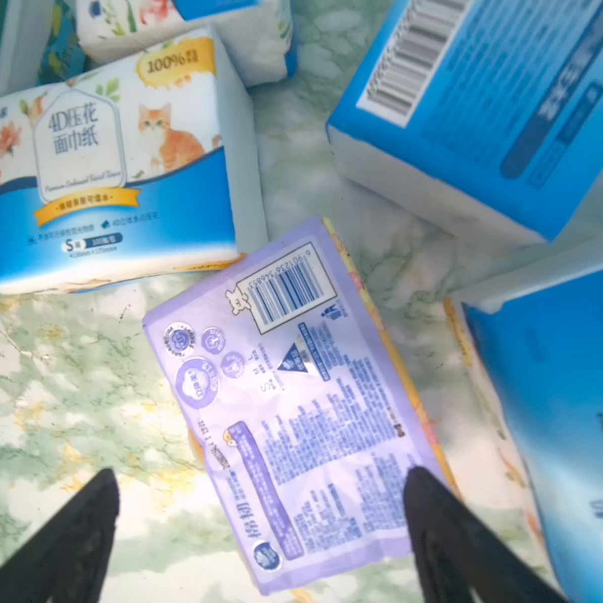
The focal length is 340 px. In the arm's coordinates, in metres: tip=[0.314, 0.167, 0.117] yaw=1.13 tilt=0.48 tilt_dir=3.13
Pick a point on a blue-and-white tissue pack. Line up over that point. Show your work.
Blue-and-white tissue pack: at (115, 158)
Going straight down, the gripper lands at: (279, 420)
Error right in the picture ≈ -0.073 m
Error up in the picture ≈ 0.105 m
Picture right, in the arm's axes = (cos(yaw), sin(yaw)) = (cos(1.13), sin(1.13)) = (0.427, 0.904)
Picture up, in the arm's axes = (-sin(yaw), cos(yaw)) = (-0.904, 0.427)
Move = error right × picture right + error up × picture up = -0.073 × (0.427, 0.904) + 0.105 × (-0.904, 0.427) = (-0.126, -0.021) m
Goal = tip + move = (0.314, 0.167) + (-0.126, -0.021) = (0.188, 0.146) m
Length of the move = √((-0.126)² + (-0.021)²) = 0.128 m
Lined up to begin with (within 0.02 m)? 0.128 ≥ 0.02, so no
